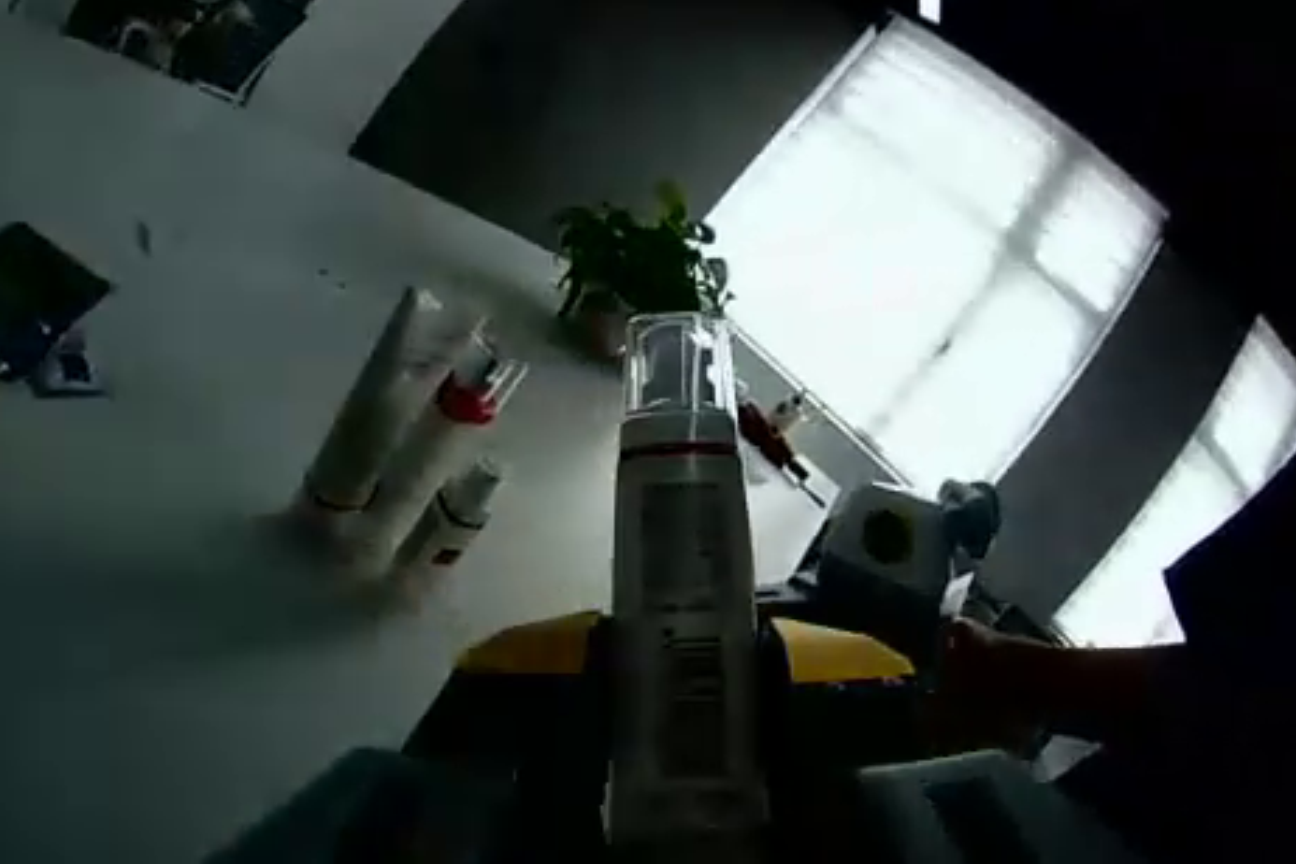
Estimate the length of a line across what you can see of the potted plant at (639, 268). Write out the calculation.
Physical size ~ 28.6 cm
Edge pixels: (564, 289), (702, 252)
Apparent size = sqrt((702 - 564)**2 + (289 - 252)**2) = 143 px
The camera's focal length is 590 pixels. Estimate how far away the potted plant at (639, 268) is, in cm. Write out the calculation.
Depth = focal length * physical size / apparent size = 590 * 28.6 / 143 = 118.0 cm
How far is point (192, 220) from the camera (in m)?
0.462
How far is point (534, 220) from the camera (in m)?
3.020
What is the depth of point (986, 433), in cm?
224.1
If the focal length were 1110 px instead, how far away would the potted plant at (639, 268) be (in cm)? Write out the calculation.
Depth = focal length * physical size / apparent size = 1110 * 28.6 / 143 = 222.0 cm
